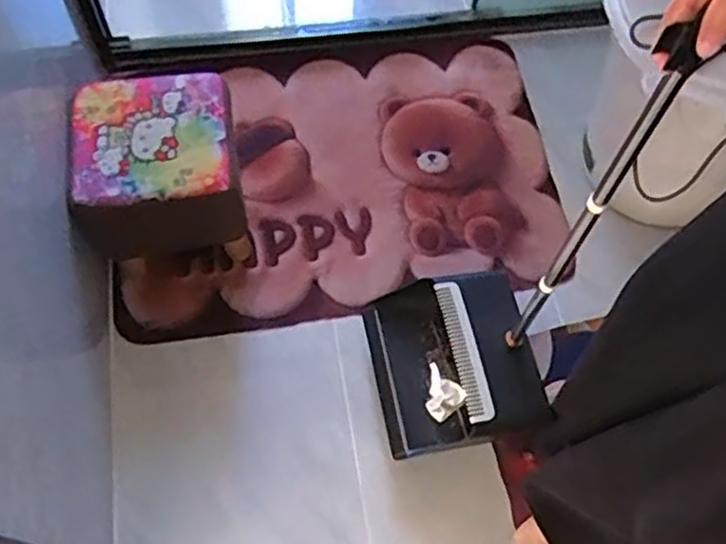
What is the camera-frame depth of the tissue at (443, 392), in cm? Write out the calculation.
Edges: (429, 364), (465, 400)
Real span across the view ≈ 8.3 cm
Span in the image = √((465 - 429)² + (400 - 364)²) = 51 px
Focal length ≈ 720 px
Depth = focal length · real span / span in the image = 720 · 8.3 / 51 = 117.2 cm
